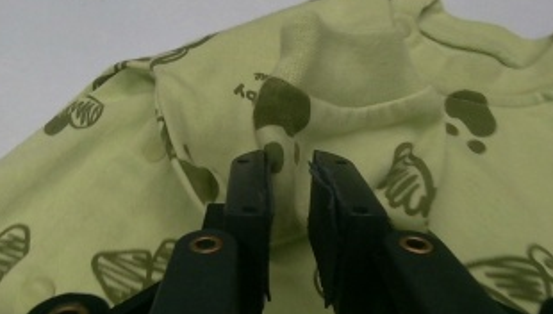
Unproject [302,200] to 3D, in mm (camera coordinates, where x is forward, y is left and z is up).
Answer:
(109, -7, -12)

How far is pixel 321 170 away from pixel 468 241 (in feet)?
0.219

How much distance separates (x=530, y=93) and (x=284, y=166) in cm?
12.4

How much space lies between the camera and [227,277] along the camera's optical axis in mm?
62

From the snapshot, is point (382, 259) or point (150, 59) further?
point (150, 59)

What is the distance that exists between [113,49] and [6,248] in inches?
4.31

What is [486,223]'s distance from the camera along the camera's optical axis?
134mm

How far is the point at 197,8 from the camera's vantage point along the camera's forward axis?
21.3 centimetres

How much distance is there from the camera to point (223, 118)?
123mm

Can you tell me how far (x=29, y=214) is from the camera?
128 mm

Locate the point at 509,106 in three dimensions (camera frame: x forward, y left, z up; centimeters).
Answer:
(16.4, -9.5, 2.1)

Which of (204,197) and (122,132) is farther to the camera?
(122,132)

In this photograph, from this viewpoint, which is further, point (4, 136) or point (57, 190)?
point (4, 136)

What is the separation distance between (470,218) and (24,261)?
14.7 centimetres

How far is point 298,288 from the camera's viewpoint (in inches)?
4.69

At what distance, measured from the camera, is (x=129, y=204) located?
13.1cm

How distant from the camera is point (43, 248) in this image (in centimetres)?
12.0
